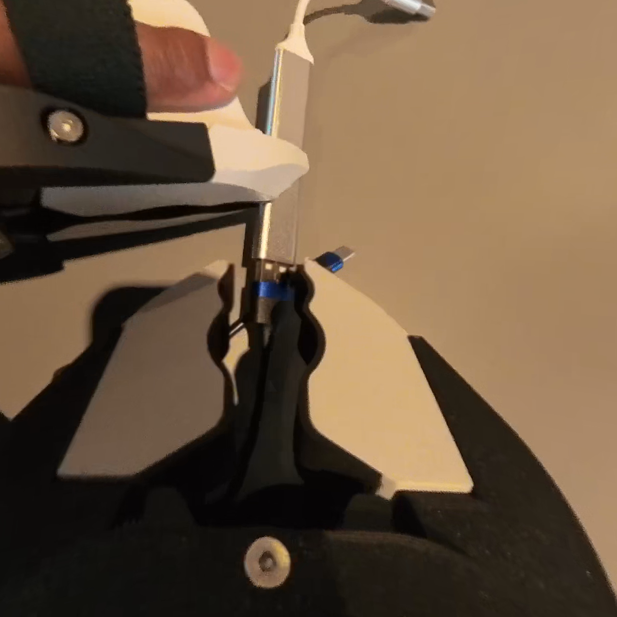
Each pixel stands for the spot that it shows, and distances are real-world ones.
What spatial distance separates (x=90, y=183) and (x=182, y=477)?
6.3 centimetres

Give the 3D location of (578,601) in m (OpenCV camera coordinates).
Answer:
(0.034, 0.038, 0.058)

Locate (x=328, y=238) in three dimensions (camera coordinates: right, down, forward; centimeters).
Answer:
(0.7, -3.1, 16.8)

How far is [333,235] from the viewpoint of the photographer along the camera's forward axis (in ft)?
0.553

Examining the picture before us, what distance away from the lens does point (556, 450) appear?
6.79 inches

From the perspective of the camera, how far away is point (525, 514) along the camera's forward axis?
0.218 feet

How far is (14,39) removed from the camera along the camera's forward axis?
65 millimetres

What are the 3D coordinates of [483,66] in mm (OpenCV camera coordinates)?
(84, -121, 198)

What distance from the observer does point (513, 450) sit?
2.99 inches

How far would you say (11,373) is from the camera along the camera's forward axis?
0.440ft

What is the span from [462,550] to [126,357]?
0.070 meters

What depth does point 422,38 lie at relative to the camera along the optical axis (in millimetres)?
194

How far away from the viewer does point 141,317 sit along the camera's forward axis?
0.094 metres

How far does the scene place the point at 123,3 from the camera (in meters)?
0.073
